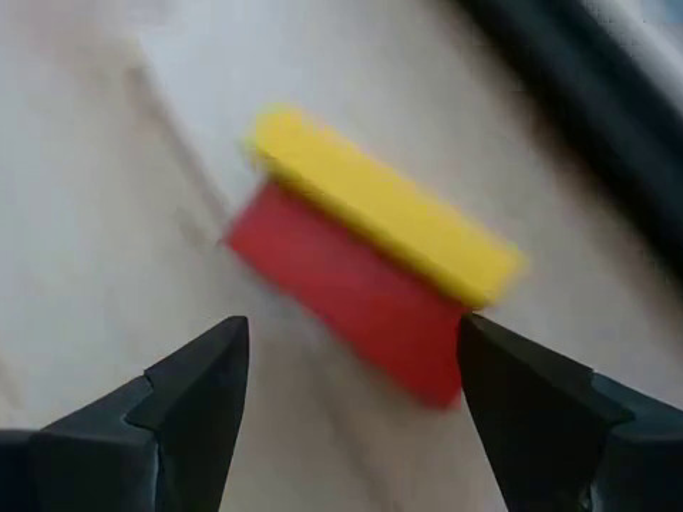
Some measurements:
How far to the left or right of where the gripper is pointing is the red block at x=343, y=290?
left by 1 mm
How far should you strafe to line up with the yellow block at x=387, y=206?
right by 9 mm
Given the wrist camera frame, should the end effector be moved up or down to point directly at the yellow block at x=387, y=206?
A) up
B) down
A
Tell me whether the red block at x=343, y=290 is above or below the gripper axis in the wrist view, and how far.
up by 5 mm
